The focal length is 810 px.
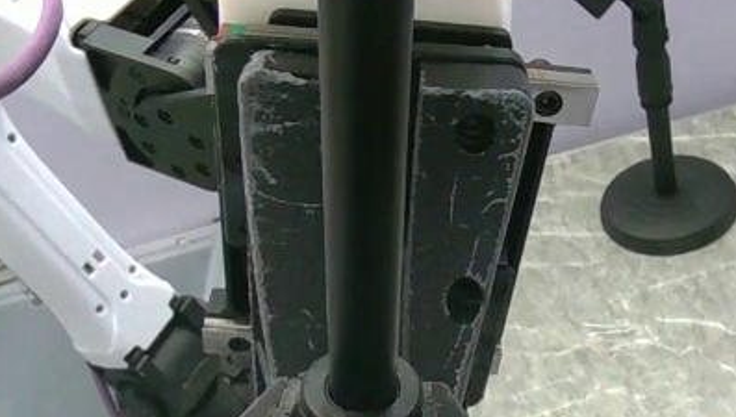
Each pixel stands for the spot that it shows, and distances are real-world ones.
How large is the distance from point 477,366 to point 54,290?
1.325 ft

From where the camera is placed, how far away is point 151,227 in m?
0.892

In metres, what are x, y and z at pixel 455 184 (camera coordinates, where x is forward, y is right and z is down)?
(0.153, 0.016, -0.004)

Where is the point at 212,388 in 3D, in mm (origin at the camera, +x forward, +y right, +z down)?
(578, -113, 131)

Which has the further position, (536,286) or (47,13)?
(536,286)

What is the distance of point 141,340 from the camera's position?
1.733 feet

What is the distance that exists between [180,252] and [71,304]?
359 millimetres

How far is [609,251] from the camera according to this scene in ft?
2.169

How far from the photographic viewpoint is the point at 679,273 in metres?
0.619

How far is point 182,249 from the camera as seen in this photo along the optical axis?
34.17 inches

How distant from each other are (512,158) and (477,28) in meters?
0.031

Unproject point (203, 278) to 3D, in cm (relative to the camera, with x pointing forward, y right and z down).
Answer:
(82.2, -16.8, 7.3)

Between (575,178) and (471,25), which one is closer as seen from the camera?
(471,25)

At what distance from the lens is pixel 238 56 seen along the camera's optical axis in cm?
15.6

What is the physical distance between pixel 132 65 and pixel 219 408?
1.194ft

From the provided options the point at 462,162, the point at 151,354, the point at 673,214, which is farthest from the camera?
the point at 673,214

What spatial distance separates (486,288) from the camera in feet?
0.514

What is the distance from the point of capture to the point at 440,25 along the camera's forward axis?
0.544 feet

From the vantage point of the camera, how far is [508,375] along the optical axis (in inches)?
23.60

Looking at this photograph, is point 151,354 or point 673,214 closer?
point 151,354

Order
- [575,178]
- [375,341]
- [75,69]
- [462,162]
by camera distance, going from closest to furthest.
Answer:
[375,341]
[462,162]
[75,69]
[575,178]
